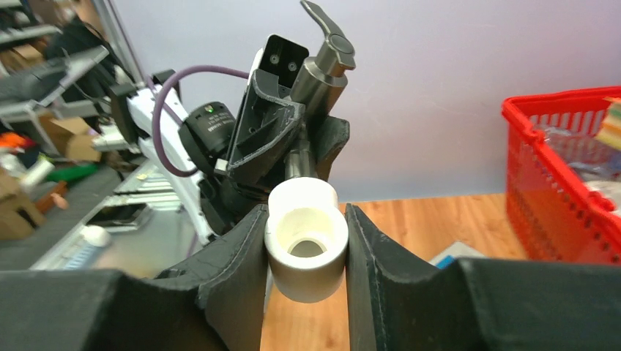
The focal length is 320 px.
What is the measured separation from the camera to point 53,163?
3.004 meters

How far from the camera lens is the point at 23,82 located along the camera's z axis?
0.549 m

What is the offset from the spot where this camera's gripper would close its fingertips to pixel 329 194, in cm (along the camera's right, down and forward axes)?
(1.6, -0.9, -0.9)

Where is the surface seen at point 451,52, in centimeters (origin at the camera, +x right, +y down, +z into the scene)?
(28.1, -23.7, 60.7)

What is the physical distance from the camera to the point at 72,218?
2.414 metres

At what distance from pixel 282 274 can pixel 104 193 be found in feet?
10.077

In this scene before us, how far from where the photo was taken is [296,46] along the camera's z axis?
28.6cm

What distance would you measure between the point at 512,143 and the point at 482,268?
603 mm

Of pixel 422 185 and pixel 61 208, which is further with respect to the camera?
pixel 61 208

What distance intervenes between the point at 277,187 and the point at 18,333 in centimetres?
11.9

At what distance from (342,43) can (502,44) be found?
1.846ft

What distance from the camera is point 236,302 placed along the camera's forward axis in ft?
0.260

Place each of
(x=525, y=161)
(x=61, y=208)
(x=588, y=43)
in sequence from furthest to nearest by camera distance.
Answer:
1. (x=61, y=208)
2. (x=588, y=43)
3. (x=525, y=161)

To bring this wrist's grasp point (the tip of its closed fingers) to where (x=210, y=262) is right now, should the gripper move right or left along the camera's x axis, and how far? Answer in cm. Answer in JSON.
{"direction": "left", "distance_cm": 1.9}

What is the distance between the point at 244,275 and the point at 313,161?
0.362 ft

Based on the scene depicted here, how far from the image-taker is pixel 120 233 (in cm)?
78.6

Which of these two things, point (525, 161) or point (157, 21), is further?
point (157, 21)

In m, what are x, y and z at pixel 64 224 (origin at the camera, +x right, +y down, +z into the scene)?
(-1.834, 0.382, 2.351)

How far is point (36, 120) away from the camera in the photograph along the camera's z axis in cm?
300.3

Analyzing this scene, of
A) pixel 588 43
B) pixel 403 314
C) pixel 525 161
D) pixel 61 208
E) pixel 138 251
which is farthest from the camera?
pixel 61 208

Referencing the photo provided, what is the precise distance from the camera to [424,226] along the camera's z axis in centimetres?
64.9

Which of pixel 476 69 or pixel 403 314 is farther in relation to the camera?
pixel 476 69

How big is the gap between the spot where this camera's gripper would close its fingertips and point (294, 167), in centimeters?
4.0

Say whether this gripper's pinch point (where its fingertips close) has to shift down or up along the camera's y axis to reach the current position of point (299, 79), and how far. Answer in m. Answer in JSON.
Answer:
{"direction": "up", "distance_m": 0.076}

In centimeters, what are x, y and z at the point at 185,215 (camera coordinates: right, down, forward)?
(-31.4, 10.7, 80.8)

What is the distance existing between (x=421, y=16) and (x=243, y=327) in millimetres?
641

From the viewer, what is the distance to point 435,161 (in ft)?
2.405
